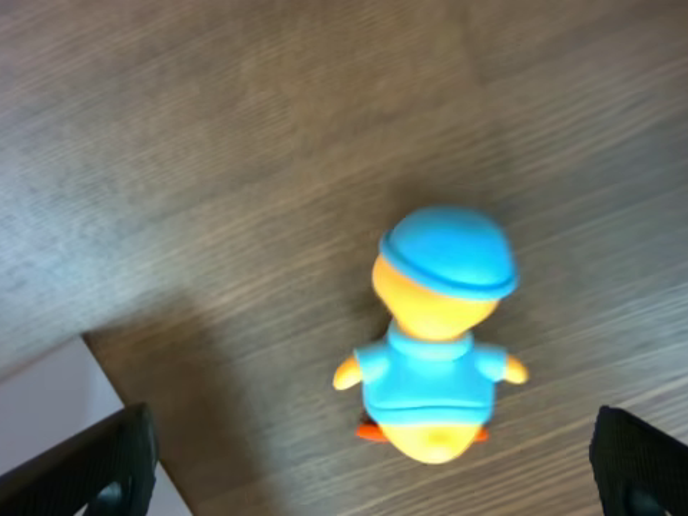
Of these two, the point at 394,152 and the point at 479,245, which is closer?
the point at 479,245

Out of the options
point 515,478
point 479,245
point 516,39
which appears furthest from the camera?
point 515,478

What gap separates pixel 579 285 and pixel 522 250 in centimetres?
3.3

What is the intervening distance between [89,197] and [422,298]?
154mm

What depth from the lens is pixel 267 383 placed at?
0.227 metres

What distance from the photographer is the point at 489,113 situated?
7.70 inches

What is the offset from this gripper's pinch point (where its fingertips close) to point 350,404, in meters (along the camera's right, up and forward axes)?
(-0.003, -0.037, 0.132)

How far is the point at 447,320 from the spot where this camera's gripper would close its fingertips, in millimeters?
83

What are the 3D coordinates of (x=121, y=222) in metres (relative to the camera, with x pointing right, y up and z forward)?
(-0.099, 0.016, 0.215)

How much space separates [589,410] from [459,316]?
0.109 m

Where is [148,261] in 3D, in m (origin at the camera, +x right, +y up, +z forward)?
(-0.088, -0.002, 0.218)

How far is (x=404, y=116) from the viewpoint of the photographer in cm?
19.8

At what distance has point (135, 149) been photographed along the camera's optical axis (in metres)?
0.208

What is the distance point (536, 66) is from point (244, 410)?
0.206 m

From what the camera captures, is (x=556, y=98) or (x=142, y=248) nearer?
(x=556, y=98)

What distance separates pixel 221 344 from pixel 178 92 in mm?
114

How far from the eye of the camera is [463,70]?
0.193 m

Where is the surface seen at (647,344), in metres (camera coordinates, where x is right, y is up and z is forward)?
(0.146, -0.042, 0.212)

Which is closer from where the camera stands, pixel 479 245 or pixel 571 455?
pixel 479 245

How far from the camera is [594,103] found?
19.2 centimetres

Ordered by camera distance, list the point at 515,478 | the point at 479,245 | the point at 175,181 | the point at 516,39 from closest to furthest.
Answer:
1. the point at 479,245
2. the point at 516,39
3. the point at 175,181
4. the point at 515,478

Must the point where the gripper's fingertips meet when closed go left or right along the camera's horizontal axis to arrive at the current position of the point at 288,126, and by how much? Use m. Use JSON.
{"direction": "left", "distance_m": 0.030}

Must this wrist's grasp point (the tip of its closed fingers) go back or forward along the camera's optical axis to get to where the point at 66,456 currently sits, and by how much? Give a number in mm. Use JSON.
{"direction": "back", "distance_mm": 22}

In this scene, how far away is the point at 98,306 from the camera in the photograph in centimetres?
22.3

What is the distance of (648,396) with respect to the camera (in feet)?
0.713

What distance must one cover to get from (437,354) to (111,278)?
151 mm

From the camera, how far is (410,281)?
16.7 centimetres
